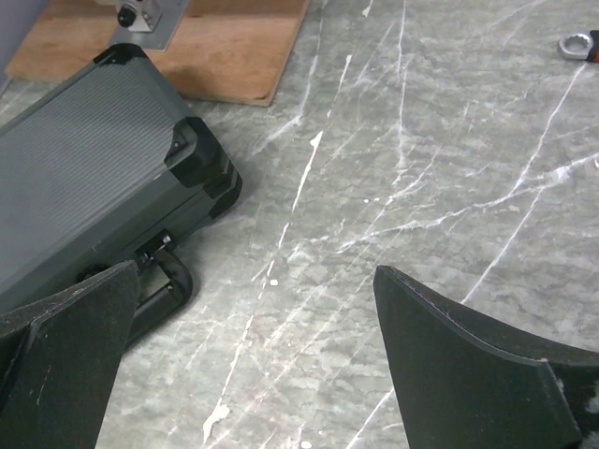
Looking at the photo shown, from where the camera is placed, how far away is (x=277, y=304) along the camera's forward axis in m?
0.386

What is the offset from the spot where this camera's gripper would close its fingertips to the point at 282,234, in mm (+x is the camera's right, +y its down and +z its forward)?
(-1, -8, 265)

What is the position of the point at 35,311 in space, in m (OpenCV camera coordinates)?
(-0.064, 0.021, 0.093)

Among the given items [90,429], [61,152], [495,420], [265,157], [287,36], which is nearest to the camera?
[495,420]

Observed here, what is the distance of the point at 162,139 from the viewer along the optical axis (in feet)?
1.177

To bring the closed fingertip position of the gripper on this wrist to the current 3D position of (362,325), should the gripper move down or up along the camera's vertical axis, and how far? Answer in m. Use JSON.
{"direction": "down", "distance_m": 0.071}

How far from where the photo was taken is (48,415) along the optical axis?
8.7cm

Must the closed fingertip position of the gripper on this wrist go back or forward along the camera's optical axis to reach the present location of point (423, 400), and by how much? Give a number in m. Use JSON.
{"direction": "back", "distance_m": 0.044}

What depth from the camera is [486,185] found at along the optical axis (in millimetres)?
396

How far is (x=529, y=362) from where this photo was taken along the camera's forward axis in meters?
0.065

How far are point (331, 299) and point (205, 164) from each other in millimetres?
169

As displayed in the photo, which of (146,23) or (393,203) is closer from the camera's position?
(393,203)

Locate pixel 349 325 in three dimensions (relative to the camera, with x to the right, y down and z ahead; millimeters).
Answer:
(44, 90, 368)

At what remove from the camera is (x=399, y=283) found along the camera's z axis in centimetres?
12.4

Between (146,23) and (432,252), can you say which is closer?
(432,252)

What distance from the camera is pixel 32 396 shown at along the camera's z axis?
81mm

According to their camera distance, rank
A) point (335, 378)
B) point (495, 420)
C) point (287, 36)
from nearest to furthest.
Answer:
point (495, 420), point (335, 378), point (287, 36)

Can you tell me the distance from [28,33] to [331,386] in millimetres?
743

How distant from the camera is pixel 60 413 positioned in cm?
9.2

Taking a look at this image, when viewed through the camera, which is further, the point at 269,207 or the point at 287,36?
the point at 287,36

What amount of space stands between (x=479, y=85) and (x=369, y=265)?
0.229m

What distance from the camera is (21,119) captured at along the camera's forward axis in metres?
0.408

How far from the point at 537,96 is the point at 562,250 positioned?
0.534ft

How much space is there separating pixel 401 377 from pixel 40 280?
1.079 feet

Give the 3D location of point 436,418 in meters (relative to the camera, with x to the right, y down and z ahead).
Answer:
(0.032, 0.045, 0.097)

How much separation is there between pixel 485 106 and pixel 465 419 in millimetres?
412

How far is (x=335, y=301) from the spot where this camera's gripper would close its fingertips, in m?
0.241
